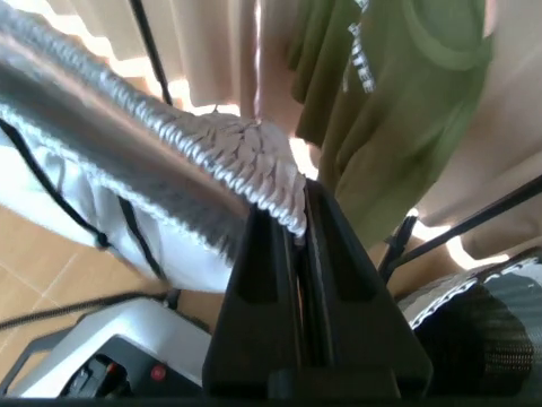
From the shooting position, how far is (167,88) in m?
1.306

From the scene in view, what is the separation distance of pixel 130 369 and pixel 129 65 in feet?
3.204

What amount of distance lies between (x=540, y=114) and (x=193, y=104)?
99.8 cm

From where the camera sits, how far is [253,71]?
0.960 meters

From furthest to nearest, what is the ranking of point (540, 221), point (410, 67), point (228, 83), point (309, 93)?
1. point (228, 83)
2. point (540, 221)
3. point (309, 93)
4. point (410, 67)

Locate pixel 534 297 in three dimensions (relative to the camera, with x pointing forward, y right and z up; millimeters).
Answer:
(882, 630, -225)

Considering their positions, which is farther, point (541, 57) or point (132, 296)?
point (132, 296)

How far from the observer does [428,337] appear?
1.057m

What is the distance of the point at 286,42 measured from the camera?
0.809 m

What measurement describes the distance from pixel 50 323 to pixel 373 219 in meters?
1.156

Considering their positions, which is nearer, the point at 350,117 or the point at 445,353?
the point at 350,117

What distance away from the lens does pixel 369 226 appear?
0.459 m

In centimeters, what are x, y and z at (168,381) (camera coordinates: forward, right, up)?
(84.6, -23.5, -41.1)

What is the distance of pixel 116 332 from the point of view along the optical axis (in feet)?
2.850

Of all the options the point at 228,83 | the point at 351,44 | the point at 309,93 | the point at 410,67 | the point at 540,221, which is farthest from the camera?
the point at 228,83

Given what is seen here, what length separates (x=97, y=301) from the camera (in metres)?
1.178

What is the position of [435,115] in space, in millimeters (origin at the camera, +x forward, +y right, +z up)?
(285, 126, 67)

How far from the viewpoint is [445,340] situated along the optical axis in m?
1.063

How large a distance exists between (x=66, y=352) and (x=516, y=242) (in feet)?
3.845

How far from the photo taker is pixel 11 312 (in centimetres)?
117.3

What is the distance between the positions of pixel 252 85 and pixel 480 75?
2.711 feet

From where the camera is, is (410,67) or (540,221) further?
(540,221)

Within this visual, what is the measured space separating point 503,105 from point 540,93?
0.062 meters
